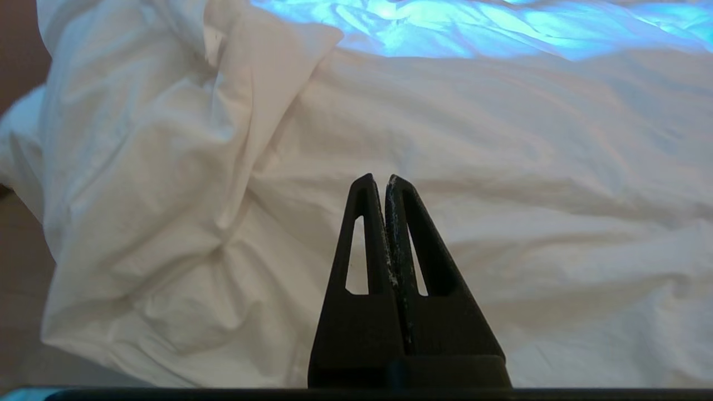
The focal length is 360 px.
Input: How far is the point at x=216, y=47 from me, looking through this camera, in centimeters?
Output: 31.5 centimeters
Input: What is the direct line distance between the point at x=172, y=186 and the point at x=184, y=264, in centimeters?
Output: 8.6 centimeters
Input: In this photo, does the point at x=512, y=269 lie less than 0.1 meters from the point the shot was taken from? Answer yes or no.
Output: no
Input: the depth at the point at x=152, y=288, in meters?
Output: 0.364 meters
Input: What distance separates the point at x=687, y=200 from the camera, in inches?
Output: 12.3 inches
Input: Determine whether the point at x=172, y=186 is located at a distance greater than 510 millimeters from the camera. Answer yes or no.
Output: no
